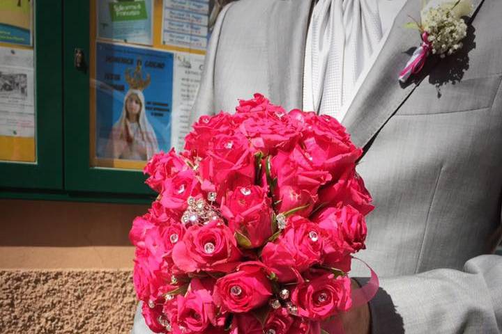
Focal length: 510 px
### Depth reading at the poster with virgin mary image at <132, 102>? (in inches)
52.5 inches

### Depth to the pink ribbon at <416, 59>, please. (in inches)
25.3 inches

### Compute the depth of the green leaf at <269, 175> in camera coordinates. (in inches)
17.8 inches

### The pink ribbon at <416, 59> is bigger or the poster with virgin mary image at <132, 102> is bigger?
the poster with virgin mary image

